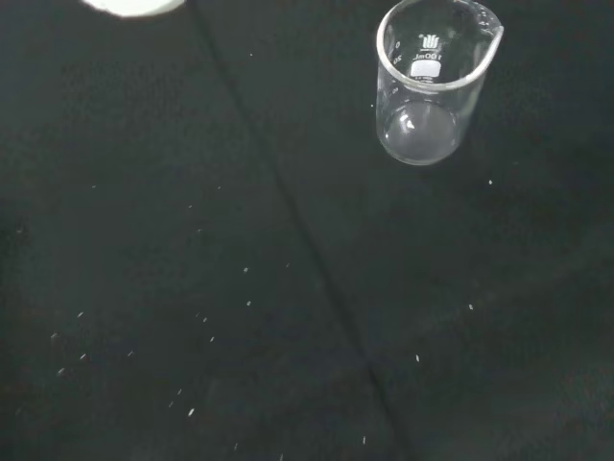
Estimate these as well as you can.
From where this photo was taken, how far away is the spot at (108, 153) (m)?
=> 0.36 meters
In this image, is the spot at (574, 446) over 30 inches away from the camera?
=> nope
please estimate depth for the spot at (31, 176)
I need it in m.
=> 0.35 meters
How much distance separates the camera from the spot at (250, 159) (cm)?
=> 35 centimeters
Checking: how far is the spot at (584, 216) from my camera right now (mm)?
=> 319 millimeters
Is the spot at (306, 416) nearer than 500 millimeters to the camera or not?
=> yep
